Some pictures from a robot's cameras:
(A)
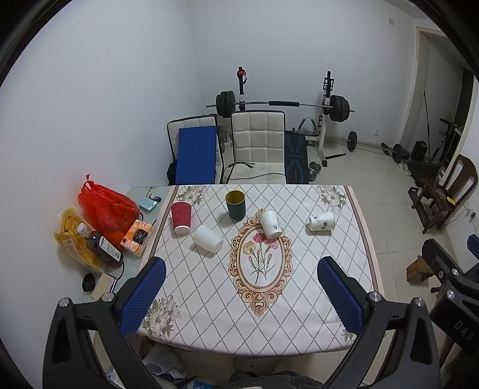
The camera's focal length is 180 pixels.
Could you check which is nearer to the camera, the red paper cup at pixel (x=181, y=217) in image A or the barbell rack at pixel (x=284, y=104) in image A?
red paper cup

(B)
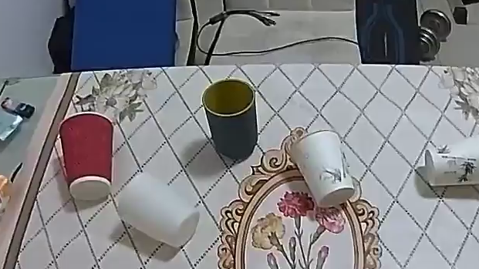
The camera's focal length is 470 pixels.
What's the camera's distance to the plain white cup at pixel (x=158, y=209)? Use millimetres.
616

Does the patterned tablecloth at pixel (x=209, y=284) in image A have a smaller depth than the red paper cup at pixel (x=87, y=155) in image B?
yep

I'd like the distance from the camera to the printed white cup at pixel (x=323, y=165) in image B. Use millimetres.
638

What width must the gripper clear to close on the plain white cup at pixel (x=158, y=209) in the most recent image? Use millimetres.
74

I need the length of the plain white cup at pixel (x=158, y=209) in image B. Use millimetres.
118

